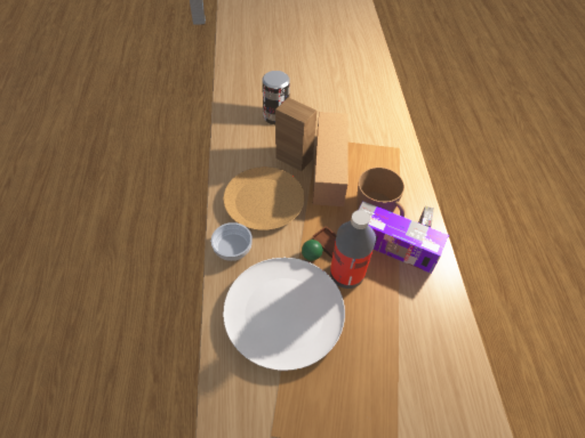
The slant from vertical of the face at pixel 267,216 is 90°.
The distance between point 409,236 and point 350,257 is 16 centimetres.
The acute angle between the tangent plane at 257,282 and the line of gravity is 80°.
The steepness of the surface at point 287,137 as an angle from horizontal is 90°.
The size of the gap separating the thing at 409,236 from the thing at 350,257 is 4 centimetres.
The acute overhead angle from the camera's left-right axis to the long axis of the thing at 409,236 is 27°.
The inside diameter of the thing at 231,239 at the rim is 8 centimetres.
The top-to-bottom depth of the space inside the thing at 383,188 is 7 centimetres.
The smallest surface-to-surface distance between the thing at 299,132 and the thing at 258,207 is 3 centimetres.
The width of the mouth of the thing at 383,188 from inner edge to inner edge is 9 centimetres.
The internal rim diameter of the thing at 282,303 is 22 centimetres.
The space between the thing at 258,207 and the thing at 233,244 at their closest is 1 centimetre.
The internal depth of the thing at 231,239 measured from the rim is 3 centimetres.
